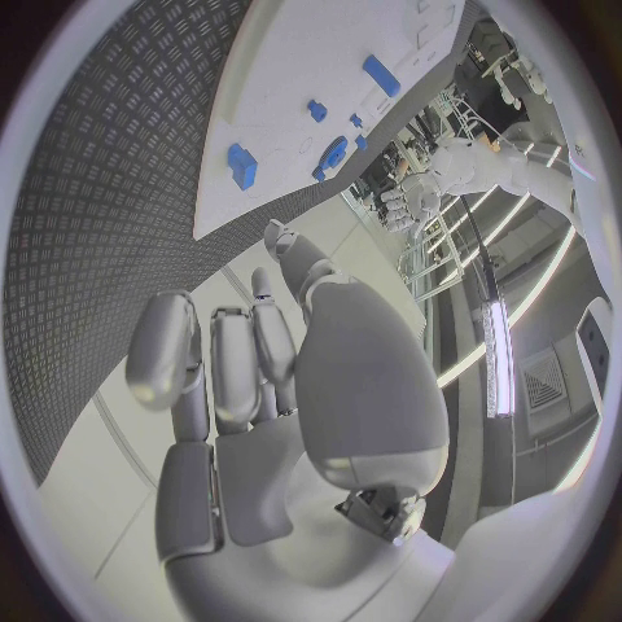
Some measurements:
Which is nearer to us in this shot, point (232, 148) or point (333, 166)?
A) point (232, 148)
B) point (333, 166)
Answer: A) point (232, 148)
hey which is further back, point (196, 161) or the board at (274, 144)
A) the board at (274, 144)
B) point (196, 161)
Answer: A) the board at (274, 144)
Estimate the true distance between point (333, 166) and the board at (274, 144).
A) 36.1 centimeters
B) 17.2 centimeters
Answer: B) 17.2 centimeters
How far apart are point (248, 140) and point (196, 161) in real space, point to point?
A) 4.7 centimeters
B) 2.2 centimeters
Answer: A) 4.7 centimeters
